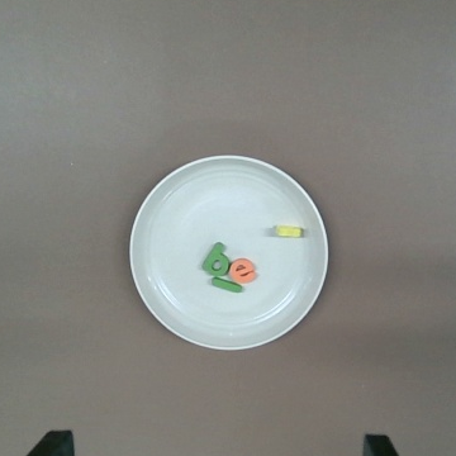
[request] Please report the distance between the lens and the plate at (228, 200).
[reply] 0.495 meters
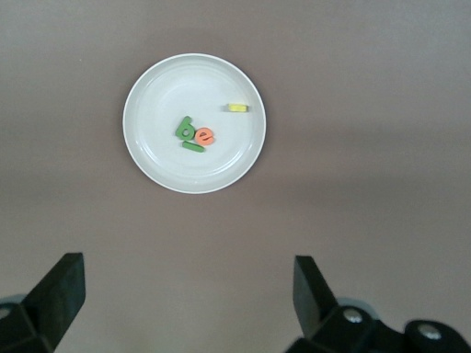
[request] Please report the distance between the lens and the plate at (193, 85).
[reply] 0.498 meters
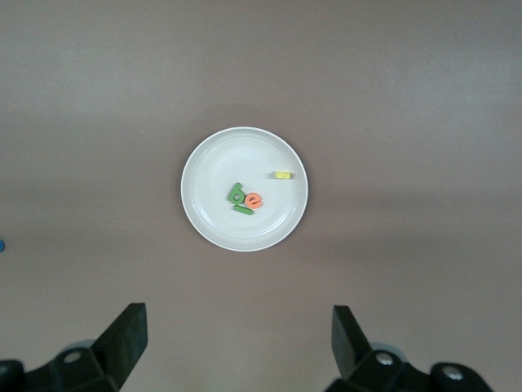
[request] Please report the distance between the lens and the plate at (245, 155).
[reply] 0.497 meters
